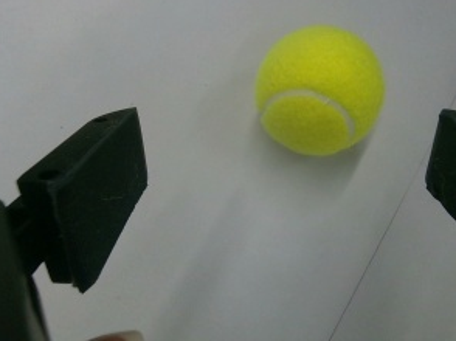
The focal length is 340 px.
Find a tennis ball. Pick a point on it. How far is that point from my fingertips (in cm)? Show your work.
Where the fingertips would meet: at (280, 140), depth ≈ 10.8 cm
Tennis ball: at (318, 79), depth ≈ 14.7 cm
Ahead = object depth - fingertip depth = 14.7 - 10.8 = 3.9 cm
Right of the fingertips ≈ 1.9 cm
Down from the fingertips ≈ -2.8 cm
Straight-line distance = sqrt(ahead^2 + right^2 + down^2) = sqrt(3.9^2 + 1.9^2 + (-2.8)^2) = 5.2 cm
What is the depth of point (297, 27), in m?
0.232
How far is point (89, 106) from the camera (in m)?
0.199
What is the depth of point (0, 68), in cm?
20.2
